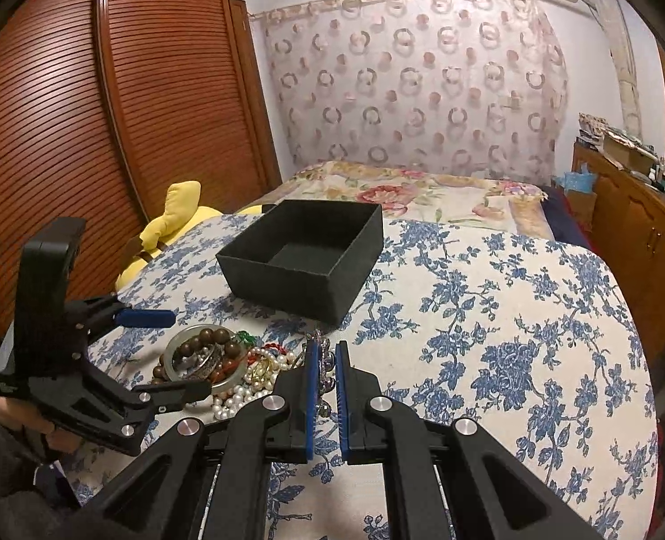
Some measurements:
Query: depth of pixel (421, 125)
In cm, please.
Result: Roughly 176.6 centimetres.
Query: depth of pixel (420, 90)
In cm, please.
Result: Roughly 160.7 centimetres.
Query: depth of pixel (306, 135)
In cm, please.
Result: Roughly 214.7 centimetres.
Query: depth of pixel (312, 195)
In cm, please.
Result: Roughly 121.4 centimetres.
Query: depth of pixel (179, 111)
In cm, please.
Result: Roughly 82.9 centimetres.
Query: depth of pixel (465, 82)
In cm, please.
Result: Roughly 143.3 centimetres.
